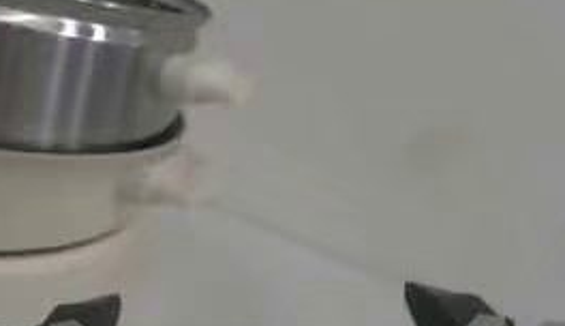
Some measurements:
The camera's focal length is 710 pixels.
**Question:** In terms of distance to the camera, which is greater: the point at (x=210, y=324) or the point at (x=315, y=104)?
**Answer:** point at (x=315, y=104)

**Question:** Taking 45 cm as the threshold, is the point at (x=234, y=123) beyond it from the camera? Return a boolean.
**Answer:** true

**Question:** What is the depth value of the point at (x=88, y=153)? Measure in centimetres. Number only.
**Answer:** 32

**Question:** Which has the lower depth value, the point at (x=347, y=294) or the point at (x=43, y=176)?
**Answer:** point at (x=43, y=176)

**Question:** Tell me the distance from the viewpoint to the point at (x=52, y=97). Measure in centimetres. Number only.
**Answer:** 29

**Question:** Using depth, how far is the point at (x=315, y=104) from the point at (x=347, y=294)? Measure in centimetres. Number only.
**Answer:** 19

**Question:** Find the real distance, not the image one, between the point at (x=43, y=176) and the point at (x=210, y=324). Measure in centimetres. Number only.
**Answer:** 28

